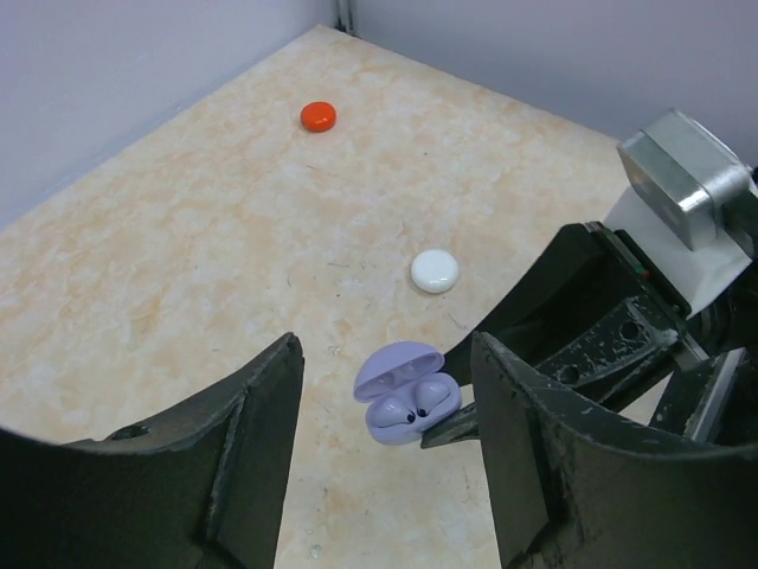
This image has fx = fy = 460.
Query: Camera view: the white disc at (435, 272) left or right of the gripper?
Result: right
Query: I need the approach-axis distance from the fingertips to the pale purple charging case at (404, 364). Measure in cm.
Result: 3.0
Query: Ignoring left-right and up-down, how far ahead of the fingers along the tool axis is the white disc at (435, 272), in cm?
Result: 23.5
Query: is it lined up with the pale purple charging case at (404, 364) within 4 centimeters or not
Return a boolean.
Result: False
